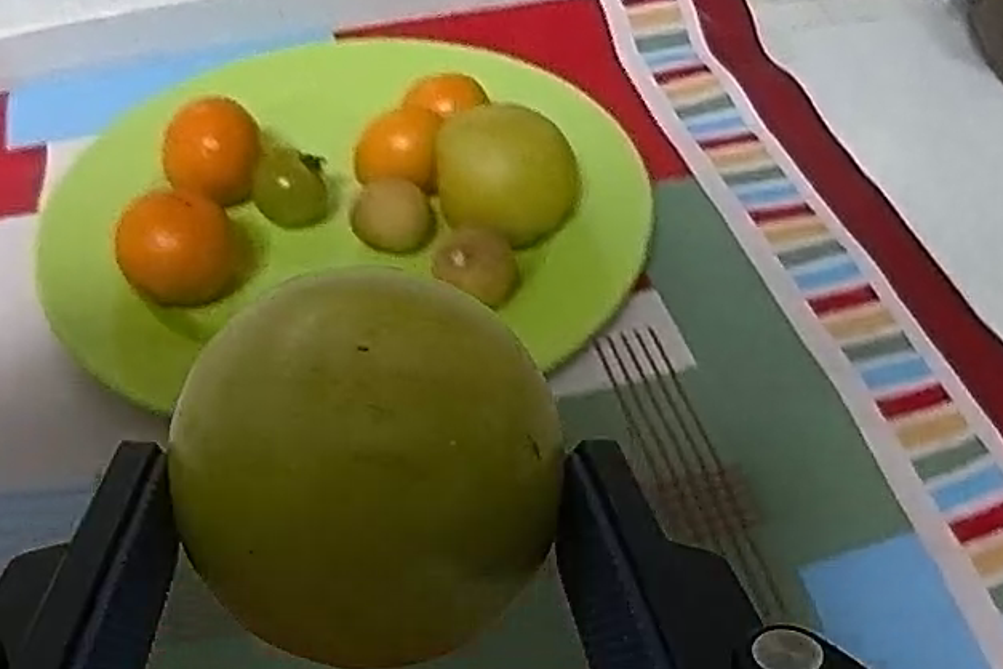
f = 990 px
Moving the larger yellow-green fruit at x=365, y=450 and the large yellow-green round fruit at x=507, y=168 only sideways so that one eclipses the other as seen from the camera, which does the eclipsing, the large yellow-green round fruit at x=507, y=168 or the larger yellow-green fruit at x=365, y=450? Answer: the larger yellow-green fruit
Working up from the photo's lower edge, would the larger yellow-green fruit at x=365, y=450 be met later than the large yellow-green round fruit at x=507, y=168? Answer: no
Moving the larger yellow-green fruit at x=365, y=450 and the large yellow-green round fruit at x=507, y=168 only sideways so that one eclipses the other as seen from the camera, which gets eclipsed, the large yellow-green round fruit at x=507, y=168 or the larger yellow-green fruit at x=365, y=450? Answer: the large yellow-green round fruit
